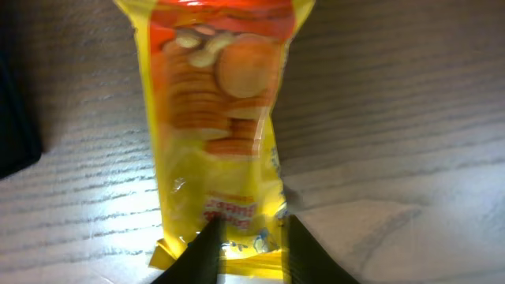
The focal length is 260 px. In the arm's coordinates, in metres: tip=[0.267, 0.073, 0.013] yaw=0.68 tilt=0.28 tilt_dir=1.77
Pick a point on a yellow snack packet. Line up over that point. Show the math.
Yellow snack packet: pixel (213, 42)
Going straight down, the gripper lands at: (249, 234)
Offset right in the image ≈ -0.012 m
Offset up in the image ≈ 0.066 m
Image right, in the arm's axes = (cos(yaw), sin(yaw)) = (cos(0.68), sin(0.68)) = (0.778, 0.629)
Image up, in the arm's axes = (-sin(yaw), cos(yaw)) = (-0.629, 0.778)
Move = offset right × image right + offset up × image up = -0.012 × (0.778, 0.629) + 0.066 × (-0.629, 0.778) = (-0.051, 0.044) m
New position = tip + move = (0.267, 0.073) + (-0.051, 0.044) = (0.216, 0.117) m
Length of the move = √((-0.051)² + 0.044²) = 0.067 m
Lined up before the move (within 0.02 m)? 0.067 ≥ 0.02, so no
